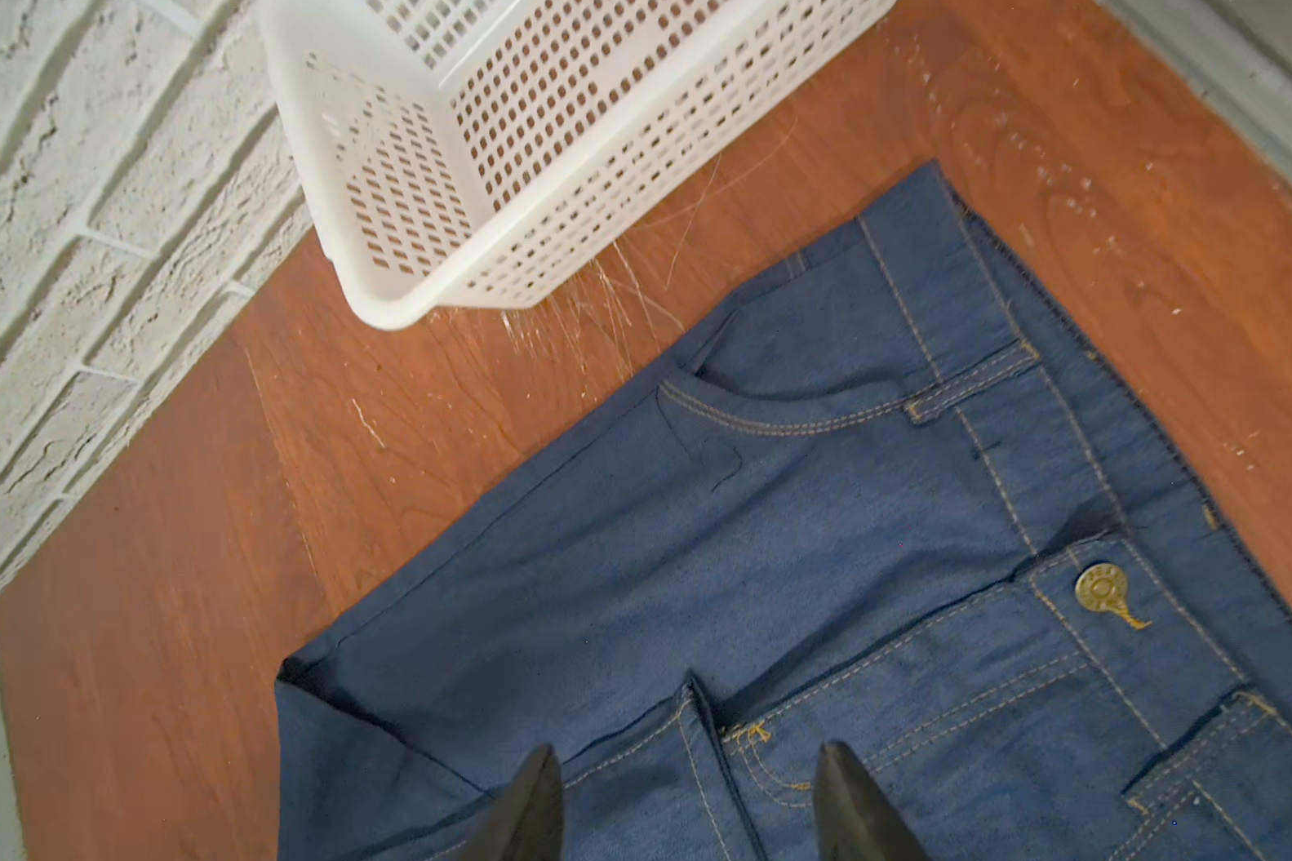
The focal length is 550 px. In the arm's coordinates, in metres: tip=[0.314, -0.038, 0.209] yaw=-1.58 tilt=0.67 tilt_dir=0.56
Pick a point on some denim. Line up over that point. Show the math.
Denim: pixel (788, 556)
Where the gripper would land: (845, 604)
Error right in the picture ≈ -0.028 m
Error up in the picture ≈ 0.022 m
Picture right, in the arm's axes = (cos(yaw), sin(yaw)) = (cos(-1.58), sin(-1.58)) = (-0.009, -1.000)
Picture up, in the arm's axes = (-sin(yaw), cos(yaw)) = (1.000, -0.009)
Move = error right × picture right + error up × picture up = -0.028 × (-0.009, -1.000) + 0.022 × (1.000, -0.009) = (0.022, 0.028) m
New position = tip + move = (0.314, -0.038) + (0.022, 0.028) = (0.336, -0.010) m
Distance to move = √(0.022² + 0.028²) = 0.036 m
Lined up already (within 0.02 m)? 0.036 ≥ 0.02, so no
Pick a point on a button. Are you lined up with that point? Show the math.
Button: pixel (1103, 580)
Where the gripper would land: (845, 604)
Error right in the picture ≈ 0.107 m
Error up in the picture ≈ 0.015 m
Picture right, in the arm's axes = (cos(yaw), sin(yaw)) = (cos(-1.58), sin(-1.58)) = (-0.009, -1.000)
Picture up, in the arm's axes = (-sin(yaw), cos(yaw)) = (1.000, -0.009)
Move = error right × picture right + error up × picture up = 0.107 × (-0.009, -1.000) + 0.015 × (1.000, -0.009) = (0.014, -0.107) m
New position = tip + move = (0.314, -0.038) + (0.014, -0.107) = (0.328, -0.145) m
Distance to move = √(0.014² + (-0.107)²) = 0.108 m
Lined up (within 0.02 m)? 0.108 ≥ 0.02, so no
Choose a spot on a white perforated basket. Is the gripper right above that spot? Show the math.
White perforated basket: pixel (499, 117)
Where the gripper would land: (845, 604)
Error right in the picture ≈ -0.225 m
Error up in the picture ≈ 0.300 m
Picture right, in the arm's axes = (cos(yaw), sin(yaw)) = (cos(-1.58), sin(-1.58)) = (-0.009, -1.000)
Picture up, in the arm's axes = (-sin(yaw), cos(yaw)) = (1.000, -0.009)
Move = error right × picture right + error up × picture up = -0.225 × (-0.009, -1.000) + 0.300 × (1.000, -0.009) = (0.302, 0.222) m
New position = tip + move = (0.314, -0.038) + (0.302, 0.222) = (0.616, 0.184) m
Distance to move = √(0.302² + 0.222²) = 0.375 m
Lined up (within 0.02 m)? 0.375 ≥ 0.02, so no
